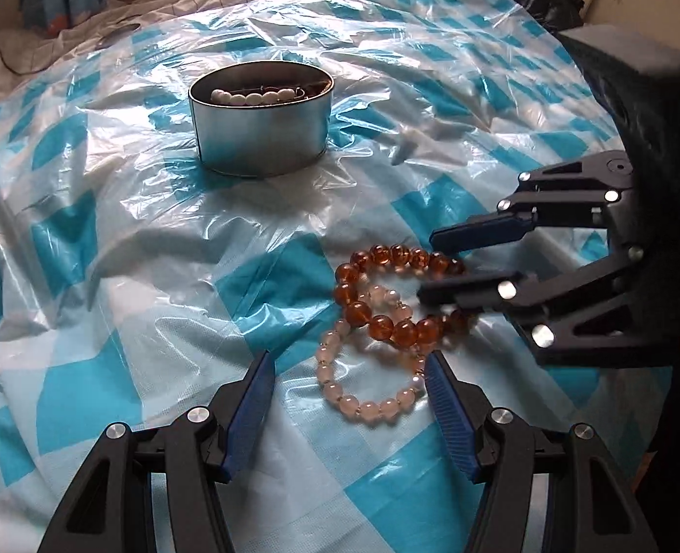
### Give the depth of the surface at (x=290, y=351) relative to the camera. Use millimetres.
The surface at (x=290, y=351) appears at a camera distance of 125 mm.

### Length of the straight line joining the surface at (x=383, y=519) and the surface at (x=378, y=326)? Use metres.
Measured in 3D, the distance from the surface at (x=383, y=519) to the surface at (x=378, y=326) is 0.083 m.

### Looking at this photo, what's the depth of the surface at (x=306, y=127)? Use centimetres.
Seen from the camera, the surface at (x=306, y=127) lies at a depth of 16.5 cm.

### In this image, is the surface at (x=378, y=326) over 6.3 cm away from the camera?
yes

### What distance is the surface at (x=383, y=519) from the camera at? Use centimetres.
Along the camera's viewing axis, the surface at (x=383, y=519) is 8.3 cm out.

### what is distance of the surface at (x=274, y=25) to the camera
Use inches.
The camera is separated from the surface at (x=274, y=25) by 12.3 in.

